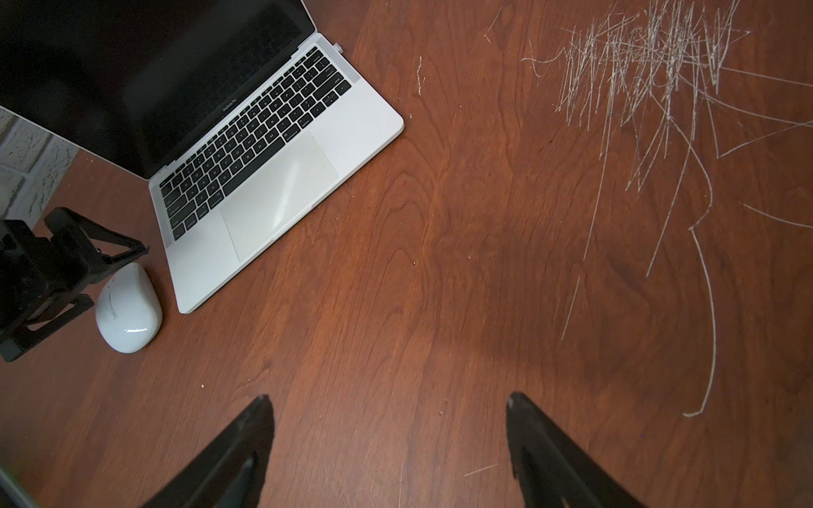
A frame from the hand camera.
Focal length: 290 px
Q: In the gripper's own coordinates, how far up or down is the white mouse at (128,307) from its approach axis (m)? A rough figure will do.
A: Down: 0.10 m
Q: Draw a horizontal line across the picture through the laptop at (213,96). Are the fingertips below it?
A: Yes
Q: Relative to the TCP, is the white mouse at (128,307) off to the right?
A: No
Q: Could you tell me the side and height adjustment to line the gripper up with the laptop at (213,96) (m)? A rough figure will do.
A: Left: 0.24 m and up: 0.09 m
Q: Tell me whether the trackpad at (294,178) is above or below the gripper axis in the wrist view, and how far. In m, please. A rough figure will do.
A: Up: 0.01 m
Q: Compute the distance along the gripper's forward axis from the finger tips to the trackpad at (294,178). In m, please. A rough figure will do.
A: Approx. 0.26 m
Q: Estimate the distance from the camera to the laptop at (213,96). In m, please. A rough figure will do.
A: Approx. 0.37 m
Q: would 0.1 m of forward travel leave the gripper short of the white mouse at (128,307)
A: Yes
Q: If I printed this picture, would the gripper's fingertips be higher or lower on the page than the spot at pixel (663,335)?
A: Lower
